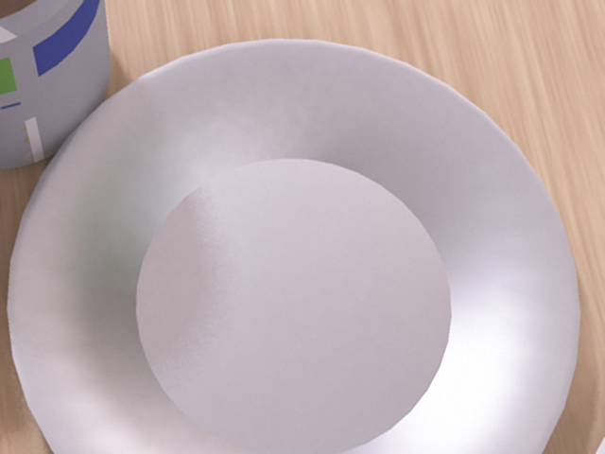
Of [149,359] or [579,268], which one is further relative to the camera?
[579,268]

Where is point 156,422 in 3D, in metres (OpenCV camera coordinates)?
(-0.046, 0.062, 0.425)

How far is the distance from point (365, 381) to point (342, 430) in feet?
0.060

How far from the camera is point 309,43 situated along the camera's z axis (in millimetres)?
471

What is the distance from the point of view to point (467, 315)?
44.9 cm

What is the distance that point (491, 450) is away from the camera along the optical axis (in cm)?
42.4

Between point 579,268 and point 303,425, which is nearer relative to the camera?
point 303,425

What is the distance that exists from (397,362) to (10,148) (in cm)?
14.5

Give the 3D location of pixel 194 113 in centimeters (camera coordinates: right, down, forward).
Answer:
(-3.7, -3.9, 46.3)

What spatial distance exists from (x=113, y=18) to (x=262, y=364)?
0.464ft

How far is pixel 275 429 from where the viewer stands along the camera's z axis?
1.415ft

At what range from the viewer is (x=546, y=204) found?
45.5 cm

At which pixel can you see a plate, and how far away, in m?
(292, 267), 0.453 m

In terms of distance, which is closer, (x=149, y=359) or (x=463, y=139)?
(x=149, y=359)

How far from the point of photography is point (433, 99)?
0.468m

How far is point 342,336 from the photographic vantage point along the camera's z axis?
44.5 cm

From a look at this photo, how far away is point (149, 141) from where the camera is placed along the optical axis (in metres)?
0.458

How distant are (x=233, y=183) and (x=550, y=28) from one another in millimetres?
136
